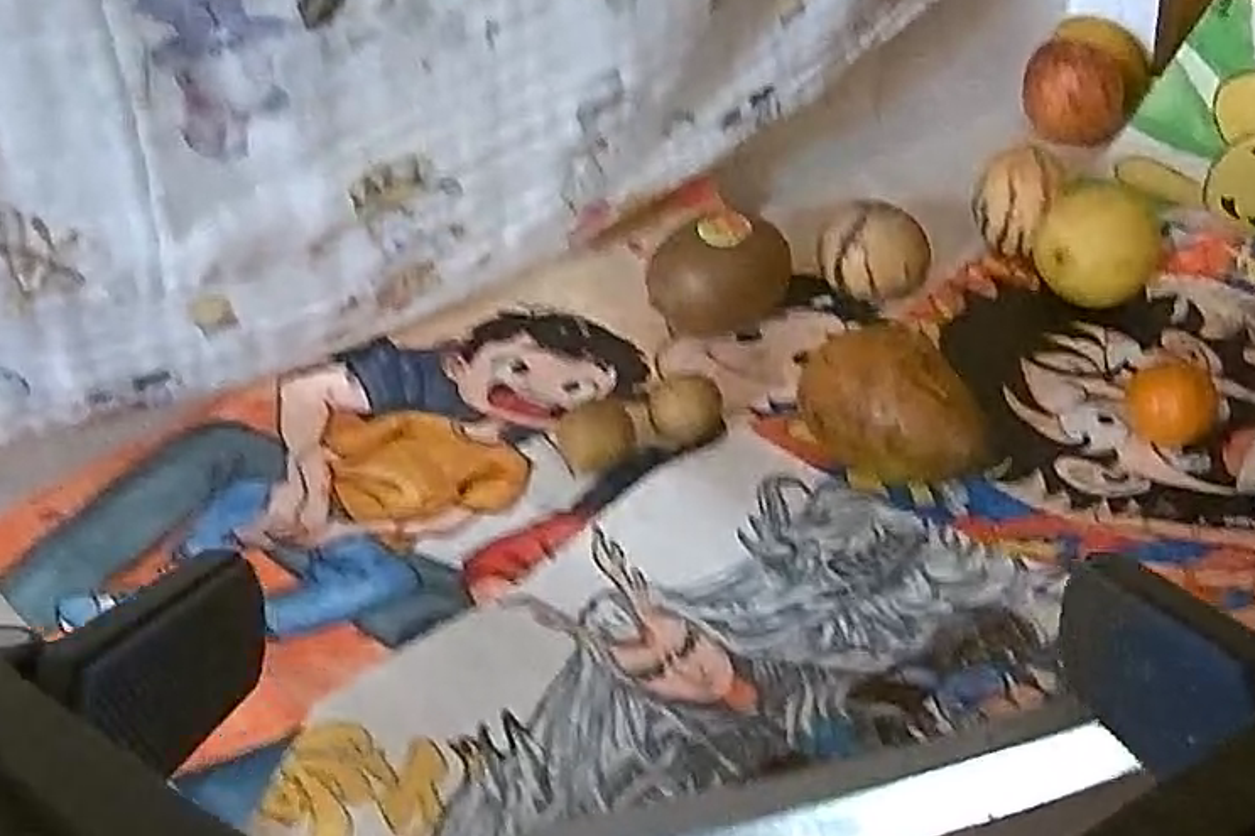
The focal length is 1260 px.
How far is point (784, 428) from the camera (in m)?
0.467
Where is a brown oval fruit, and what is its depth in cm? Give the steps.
Pixel: (890, 409)
Edge pixels: (831, 336), (940, 478)
Apparent span = √((940 − 831)² + (478 − 336)²) = 179 px
Actual span ≈ 6.3 cm
Distance = focal length × actual span ÷ apparent span = 1260 × 6.3 ÷ 179 = 44.3 cm
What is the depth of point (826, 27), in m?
0.601
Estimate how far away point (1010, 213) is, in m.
0.586
